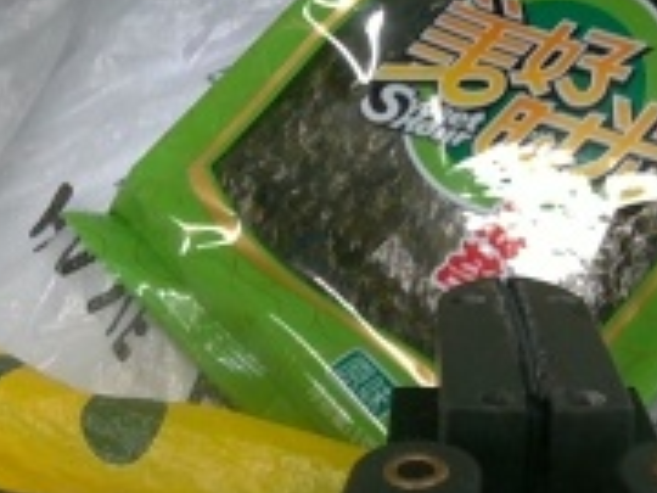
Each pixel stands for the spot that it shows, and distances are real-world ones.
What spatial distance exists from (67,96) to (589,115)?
130 millimetres

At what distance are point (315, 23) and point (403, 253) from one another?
0.178 feet

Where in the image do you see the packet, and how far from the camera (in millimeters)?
(509, 118), 139 millimeters

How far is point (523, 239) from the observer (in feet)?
0.424

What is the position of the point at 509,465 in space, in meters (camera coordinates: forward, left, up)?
(0.076, -0.018, -0.022)

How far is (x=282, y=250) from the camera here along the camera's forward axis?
0.481 ft

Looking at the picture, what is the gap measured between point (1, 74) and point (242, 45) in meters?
0.066

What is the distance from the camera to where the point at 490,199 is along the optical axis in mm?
135

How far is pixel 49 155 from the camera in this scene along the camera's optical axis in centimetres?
20.3

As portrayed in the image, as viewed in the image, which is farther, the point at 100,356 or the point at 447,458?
the point at 100,356

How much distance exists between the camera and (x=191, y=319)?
149 mm

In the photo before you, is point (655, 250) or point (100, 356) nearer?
point (655, 250)

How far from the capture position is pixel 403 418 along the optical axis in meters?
0.086

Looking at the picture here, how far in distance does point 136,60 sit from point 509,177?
0.353 ft

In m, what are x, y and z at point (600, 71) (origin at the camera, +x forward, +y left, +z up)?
(0.136, -0.048, 0.031)

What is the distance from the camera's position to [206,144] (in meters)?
0.162

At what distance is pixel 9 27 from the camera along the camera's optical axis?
0.739 ft

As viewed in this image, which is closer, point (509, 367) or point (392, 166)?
point (509, 367)
